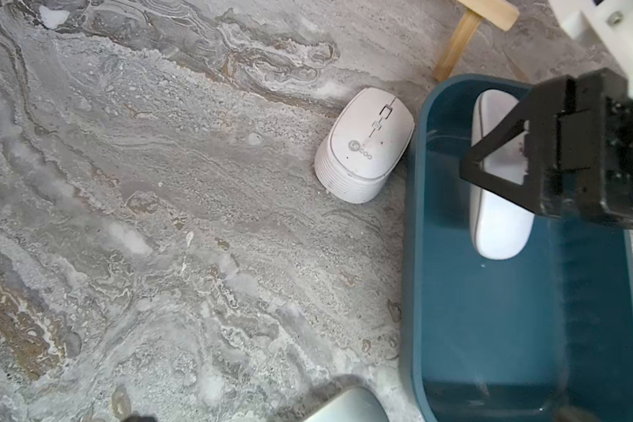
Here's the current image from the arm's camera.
- If each half of the frame held a separate inventory, which half's inventory, left or right, would contain the dark teal storage box near (519, 330)?
= right
- For a person standing where the camera is and facing the same way, which hand, right or left, is farther from the dark teal storage box near (519, 330)?
= left
